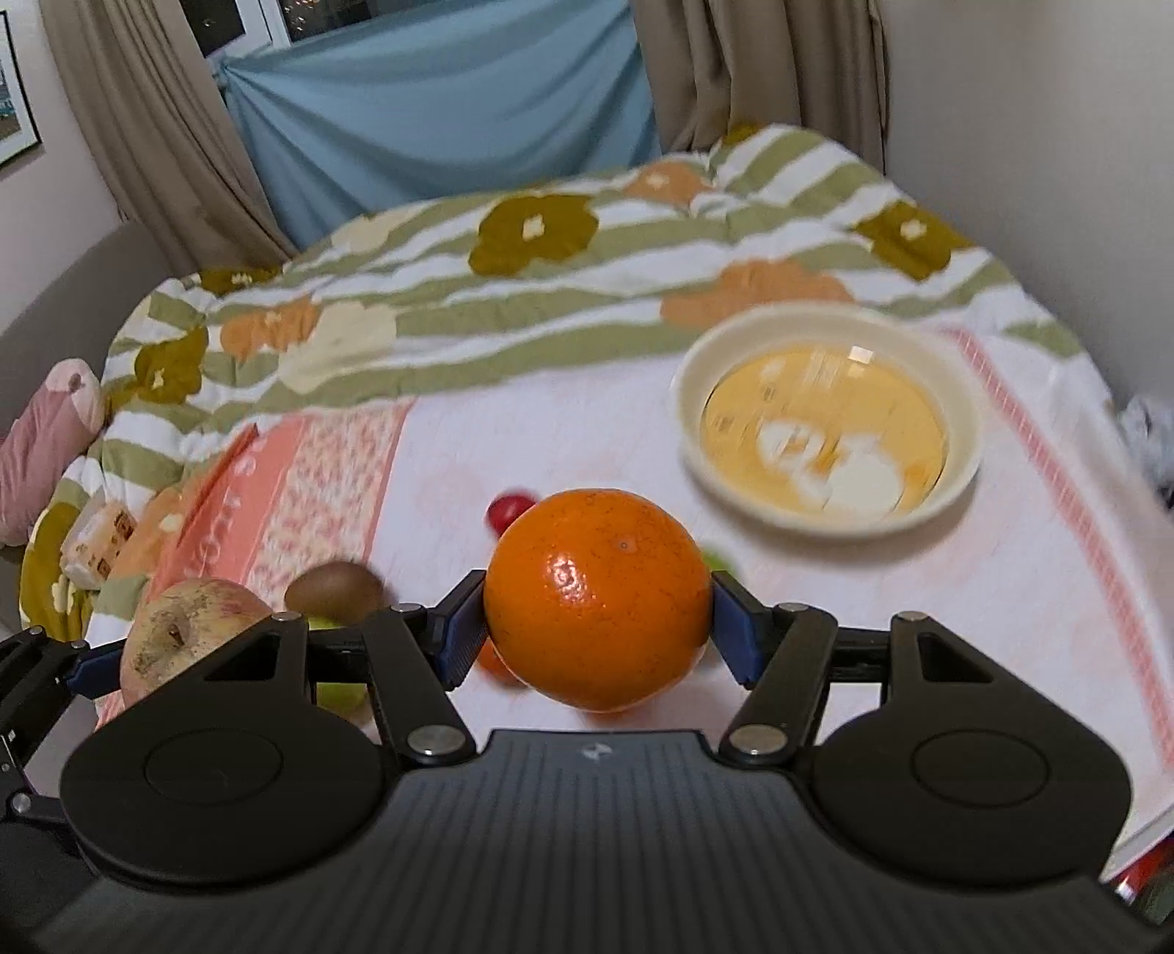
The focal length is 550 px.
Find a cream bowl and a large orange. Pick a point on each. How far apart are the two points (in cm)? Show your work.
Cream bowl: at (962, 470), depth ≈ 25.0 cm
Large orange: at (596, 600), depth ≈ 11.2 cm
Difference across the image ≈ 20.1 cm
Depth difference = 25.0 − 11.2 = 13.8 cm
Straight-line distance = √(difference across the image² + depth difference²) = √(20.1² + 13.8²) = 24.4 cm
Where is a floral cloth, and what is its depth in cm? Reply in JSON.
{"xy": [991, 588], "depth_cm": 23.1}
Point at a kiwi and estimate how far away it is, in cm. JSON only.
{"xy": [334, 588], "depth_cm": 26.9}
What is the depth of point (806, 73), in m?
1.041
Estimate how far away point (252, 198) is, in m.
1.188
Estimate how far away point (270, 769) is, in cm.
4.5
